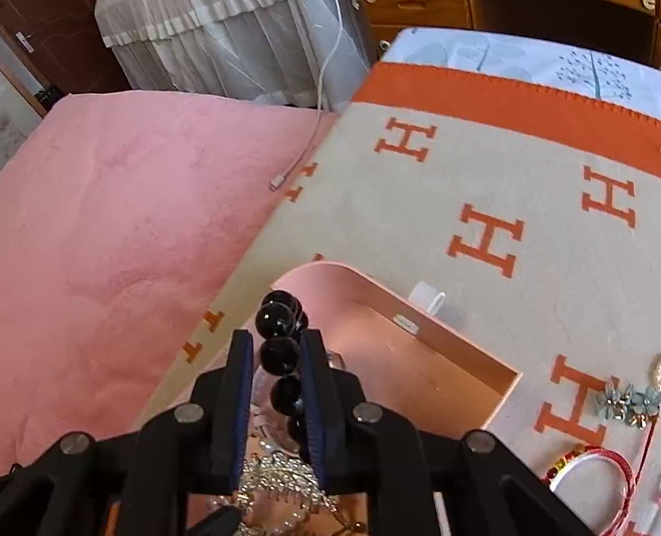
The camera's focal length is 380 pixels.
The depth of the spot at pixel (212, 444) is 7 cm.
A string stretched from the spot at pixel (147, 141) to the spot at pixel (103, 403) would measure 56 cm.
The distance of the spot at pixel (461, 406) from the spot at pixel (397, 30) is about 108 cm.
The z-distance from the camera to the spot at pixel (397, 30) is 93 cm.
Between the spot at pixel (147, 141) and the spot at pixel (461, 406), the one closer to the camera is the spot at pixel (461, 406).
